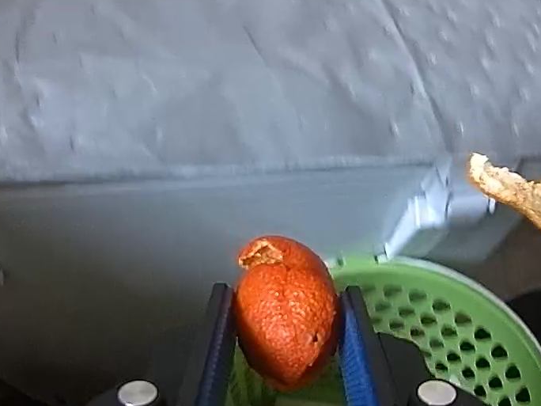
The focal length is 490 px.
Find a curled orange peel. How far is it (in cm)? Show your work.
Pixel: (285, 321)
Edge pixels: (233, 313), (339, 313)
Size in the image = 339 - 233 = 106 px
True size ~ 2.5 cm
Depth = focal length * true size / size in the image = 490 * 2.5 / 106 = 11.6 cm
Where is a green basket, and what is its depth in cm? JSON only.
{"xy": [465, 330], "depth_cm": 36.9}
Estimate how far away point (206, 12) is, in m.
0.24
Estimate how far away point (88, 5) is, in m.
0.23
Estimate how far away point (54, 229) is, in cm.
25.6
